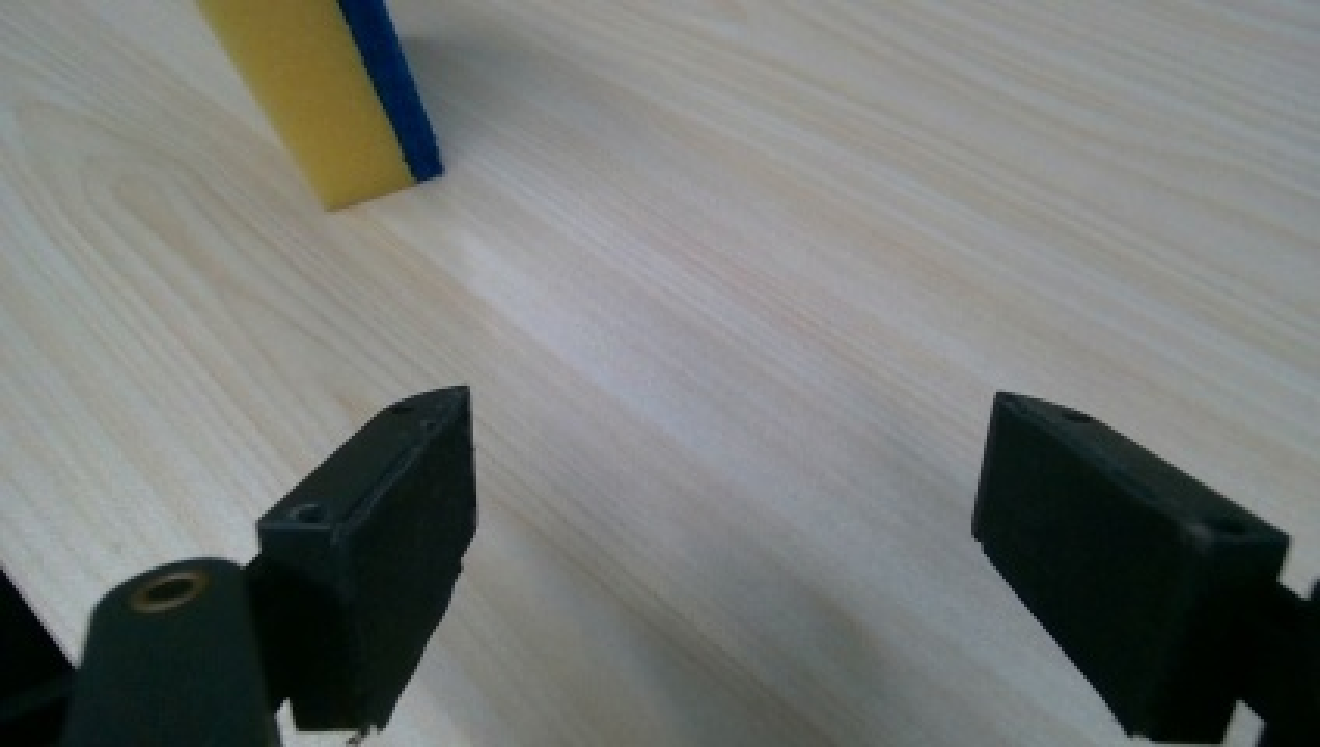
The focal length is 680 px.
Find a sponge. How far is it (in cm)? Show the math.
Location: (328, 94)
Opposite edges: (261, 110), (404, 56)
Size in the image = √((404 - 261)² + (110 - 56)²) = 153 px
True size ≈ 3.4 cm
Depth = focal length × true size / size in the image = 680 × 3.4 / 153 = 15.1 cm
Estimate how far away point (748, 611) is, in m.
0.13
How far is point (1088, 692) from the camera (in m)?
0.12
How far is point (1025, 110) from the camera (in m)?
0.20
